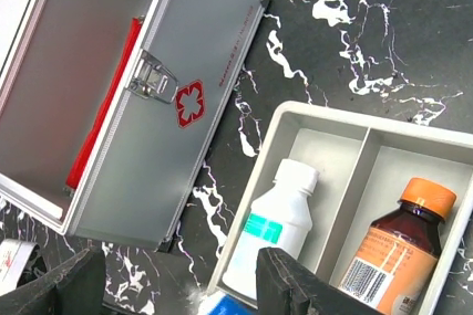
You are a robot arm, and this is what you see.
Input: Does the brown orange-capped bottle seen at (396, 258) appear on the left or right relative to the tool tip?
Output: right
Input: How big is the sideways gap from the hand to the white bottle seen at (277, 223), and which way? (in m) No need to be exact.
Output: right by 0.06 m
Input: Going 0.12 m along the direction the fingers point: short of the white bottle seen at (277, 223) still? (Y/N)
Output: N
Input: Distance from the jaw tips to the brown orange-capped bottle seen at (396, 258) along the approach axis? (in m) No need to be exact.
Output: about 0.05 m
